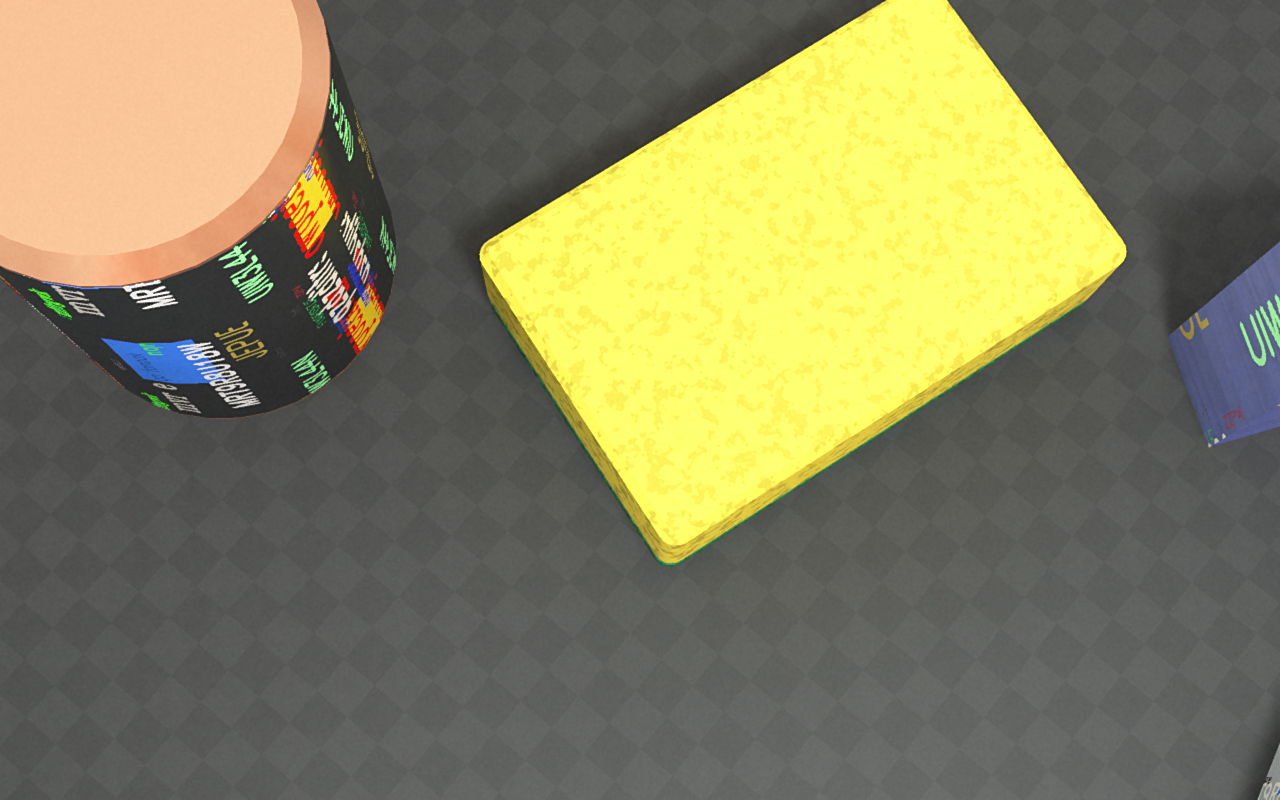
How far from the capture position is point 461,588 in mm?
395

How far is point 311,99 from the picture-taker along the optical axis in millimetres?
304

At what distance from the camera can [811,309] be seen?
373 mm

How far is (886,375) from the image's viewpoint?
14.57 inches

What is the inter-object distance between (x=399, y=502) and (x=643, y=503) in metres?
0.064

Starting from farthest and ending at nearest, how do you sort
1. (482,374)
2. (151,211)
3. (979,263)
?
(482,374) > (979,263) > (151,211)

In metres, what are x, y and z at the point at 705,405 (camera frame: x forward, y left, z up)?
(0.368, -0.013, -0.001)

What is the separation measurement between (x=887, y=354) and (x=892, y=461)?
4.0cm

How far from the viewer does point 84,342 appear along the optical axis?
34.7 centimetres

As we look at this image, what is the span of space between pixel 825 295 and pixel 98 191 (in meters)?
0.148

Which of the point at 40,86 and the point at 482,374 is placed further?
the point at 482,374

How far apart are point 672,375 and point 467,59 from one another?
0.102 metres

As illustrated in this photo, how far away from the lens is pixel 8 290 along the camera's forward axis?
1.338 feet

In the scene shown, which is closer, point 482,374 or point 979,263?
point 979,263

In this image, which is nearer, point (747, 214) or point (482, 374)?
point (747, 214)

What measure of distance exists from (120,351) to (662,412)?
4.16 inches

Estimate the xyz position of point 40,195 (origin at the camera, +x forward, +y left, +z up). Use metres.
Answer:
(0.298, 0.098, 0.033)

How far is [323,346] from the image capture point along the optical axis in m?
0.377

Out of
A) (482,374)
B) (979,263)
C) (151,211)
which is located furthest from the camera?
(482,374)

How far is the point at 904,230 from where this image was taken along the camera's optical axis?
37.7cm

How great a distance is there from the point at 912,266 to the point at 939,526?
6.1 cm

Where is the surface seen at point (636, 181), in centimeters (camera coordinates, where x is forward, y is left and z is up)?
(37.8, 0.1, 4.5)

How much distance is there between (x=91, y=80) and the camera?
11.91 inches
